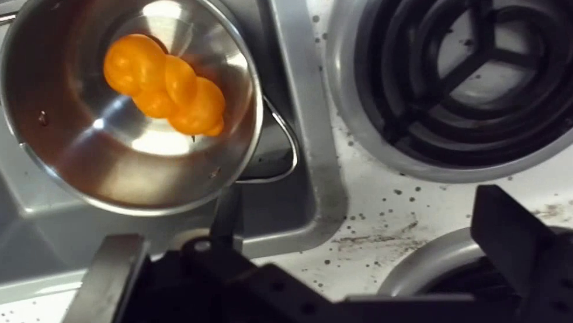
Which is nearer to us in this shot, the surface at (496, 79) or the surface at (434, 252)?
The surface at (496, 79) is closer to the camera.
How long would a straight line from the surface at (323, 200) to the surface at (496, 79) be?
Roughly 10.1cm in a straight line.
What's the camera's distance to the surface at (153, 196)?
It's roughly 23.1cm from the lens.
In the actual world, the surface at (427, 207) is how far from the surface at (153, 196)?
14.9cm or so.
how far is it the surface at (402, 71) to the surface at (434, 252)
I get 11.5cm.
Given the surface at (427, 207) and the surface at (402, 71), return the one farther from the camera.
The surface at (427, 207) sits farther back.
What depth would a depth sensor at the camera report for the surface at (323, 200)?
Maybe 22.0cm.
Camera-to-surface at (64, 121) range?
About 22.5cm.
